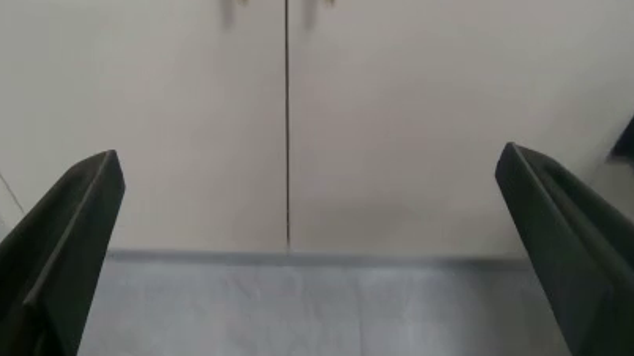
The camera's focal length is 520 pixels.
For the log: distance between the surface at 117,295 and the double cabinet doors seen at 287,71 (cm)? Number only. 51.3
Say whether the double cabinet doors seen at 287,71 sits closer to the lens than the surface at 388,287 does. Yes
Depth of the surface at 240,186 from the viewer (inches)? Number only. 27.4
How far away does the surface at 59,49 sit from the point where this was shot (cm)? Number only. 52.6
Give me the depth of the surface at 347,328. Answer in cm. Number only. 83.1
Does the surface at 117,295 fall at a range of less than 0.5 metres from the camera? No
